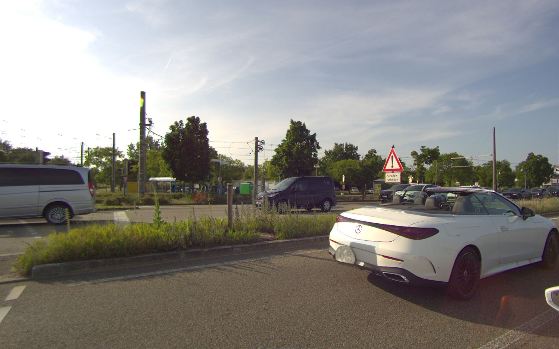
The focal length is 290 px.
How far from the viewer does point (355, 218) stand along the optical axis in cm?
338

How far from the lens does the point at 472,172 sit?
7423 cm

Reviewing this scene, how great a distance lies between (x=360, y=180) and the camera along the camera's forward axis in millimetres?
31235

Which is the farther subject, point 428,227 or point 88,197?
point 88,197

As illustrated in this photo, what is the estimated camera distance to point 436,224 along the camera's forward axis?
3.51 m

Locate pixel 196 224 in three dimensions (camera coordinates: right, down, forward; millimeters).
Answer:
(-1694, 918, 5716)

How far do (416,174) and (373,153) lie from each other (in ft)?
19.6

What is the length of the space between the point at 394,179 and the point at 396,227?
20.7ft

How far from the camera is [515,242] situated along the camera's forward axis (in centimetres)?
448

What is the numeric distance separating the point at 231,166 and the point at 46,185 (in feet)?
176

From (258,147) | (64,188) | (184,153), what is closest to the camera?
(64,188)

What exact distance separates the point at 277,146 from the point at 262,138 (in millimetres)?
6217

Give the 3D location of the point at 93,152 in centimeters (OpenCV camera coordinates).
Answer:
(-3610, -448, 5493)

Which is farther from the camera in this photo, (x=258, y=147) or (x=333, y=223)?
(x=258, y=147)

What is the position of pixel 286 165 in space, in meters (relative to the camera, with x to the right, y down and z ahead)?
(0.44, -1.05, 27.16)

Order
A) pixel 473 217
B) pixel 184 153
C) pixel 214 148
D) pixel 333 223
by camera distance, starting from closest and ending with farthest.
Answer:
pixel 333 223, pixel 473 217, pixel 184 153, pixel 214 148

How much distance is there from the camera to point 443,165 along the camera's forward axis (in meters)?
68.2

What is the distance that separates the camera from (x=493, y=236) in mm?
4080

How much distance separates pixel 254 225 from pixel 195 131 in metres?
25.1

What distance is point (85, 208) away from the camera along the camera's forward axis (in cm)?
959

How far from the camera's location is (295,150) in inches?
1034

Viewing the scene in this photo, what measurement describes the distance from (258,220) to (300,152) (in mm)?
19614

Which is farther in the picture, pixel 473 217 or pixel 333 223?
pixel 473 217
